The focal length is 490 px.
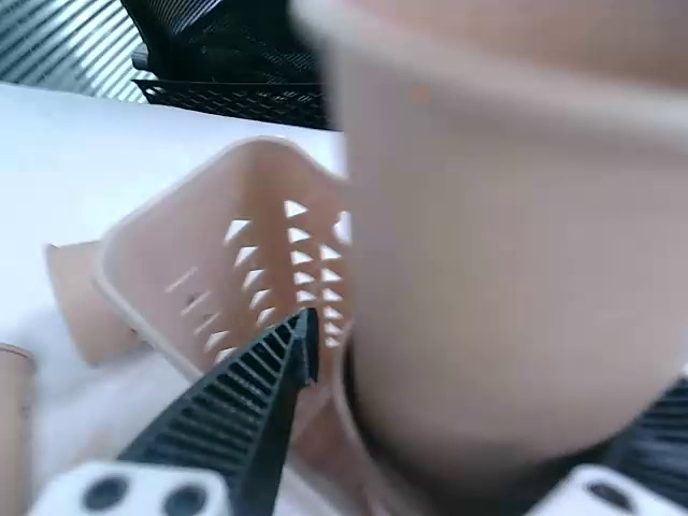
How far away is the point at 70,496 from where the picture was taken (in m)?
0.069

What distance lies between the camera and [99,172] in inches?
16.27

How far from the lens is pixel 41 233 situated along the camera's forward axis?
374mm

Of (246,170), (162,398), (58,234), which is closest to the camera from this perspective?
(246,170)

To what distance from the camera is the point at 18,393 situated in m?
0.290

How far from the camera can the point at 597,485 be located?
70mm

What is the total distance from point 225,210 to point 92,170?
26.8cm

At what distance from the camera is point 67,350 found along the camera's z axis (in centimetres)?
30.7

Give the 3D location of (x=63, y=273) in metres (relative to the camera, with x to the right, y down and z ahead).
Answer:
(-0.145, 0.012, 0.260)

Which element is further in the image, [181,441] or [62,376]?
[62,376]

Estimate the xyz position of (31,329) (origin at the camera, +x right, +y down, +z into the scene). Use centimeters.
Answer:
(-19.9, 5.1, 31.8)

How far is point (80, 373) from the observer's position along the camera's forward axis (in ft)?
0.973

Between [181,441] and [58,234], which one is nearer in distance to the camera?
[181,441]

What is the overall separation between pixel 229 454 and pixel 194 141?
38.6cm

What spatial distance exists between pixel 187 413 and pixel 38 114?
1.575 feet

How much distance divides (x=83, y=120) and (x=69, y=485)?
45.9 centimetres

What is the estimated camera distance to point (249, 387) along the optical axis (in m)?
0.101
